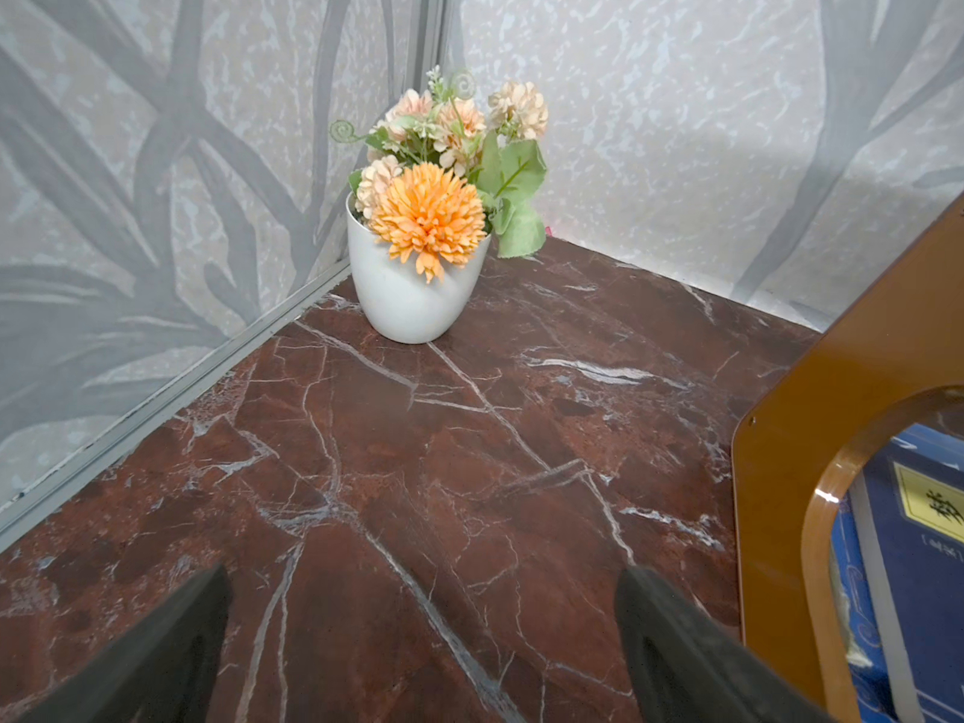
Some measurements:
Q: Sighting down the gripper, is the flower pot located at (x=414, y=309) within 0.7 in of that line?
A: yes
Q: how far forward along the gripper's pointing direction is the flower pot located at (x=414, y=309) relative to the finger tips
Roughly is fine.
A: Close to 19 cm.
